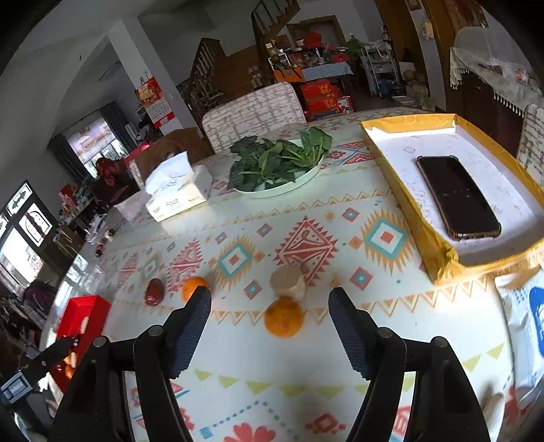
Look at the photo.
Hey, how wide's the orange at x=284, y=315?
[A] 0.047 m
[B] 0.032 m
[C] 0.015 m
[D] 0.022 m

B

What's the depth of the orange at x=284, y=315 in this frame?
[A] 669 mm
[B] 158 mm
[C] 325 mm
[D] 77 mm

B

